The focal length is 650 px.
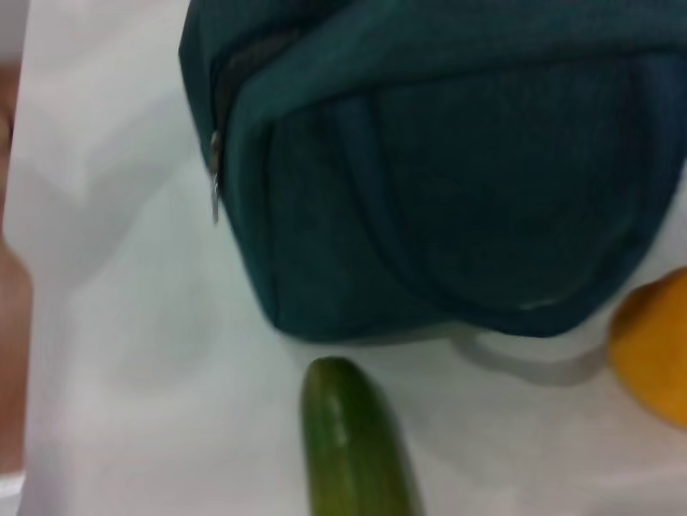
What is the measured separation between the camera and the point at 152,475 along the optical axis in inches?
13.73

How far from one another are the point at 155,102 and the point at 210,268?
0.184 metres

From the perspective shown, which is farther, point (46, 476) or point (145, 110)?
point (145, 110)

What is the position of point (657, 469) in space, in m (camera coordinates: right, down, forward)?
(0.158, 0.108, 0.338)

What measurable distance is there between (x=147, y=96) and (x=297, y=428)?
320mm

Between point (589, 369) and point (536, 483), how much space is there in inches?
2.93

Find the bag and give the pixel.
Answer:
(451,162)

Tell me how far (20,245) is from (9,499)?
0.568 ft

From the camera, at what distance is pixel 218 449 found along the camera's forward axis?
35.6 centimetres

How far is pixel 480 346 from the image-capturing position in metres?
0.383

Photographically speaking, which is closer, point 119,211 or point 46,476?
point 46,476

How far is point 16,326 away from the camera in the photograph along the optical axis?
0.407 metres

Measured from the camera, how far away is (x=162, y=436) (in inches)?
14.21

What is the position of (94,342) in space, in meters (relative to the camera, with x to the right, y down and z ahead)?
(-0.155, 0.050, 0.397)

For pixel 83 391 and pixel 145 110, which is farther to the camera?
pixel 145 110

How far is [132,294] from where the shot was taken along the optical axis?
0.416m

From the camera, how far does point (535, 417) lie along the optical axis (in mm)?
356

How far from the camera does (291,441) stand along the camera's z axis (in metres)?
0.357
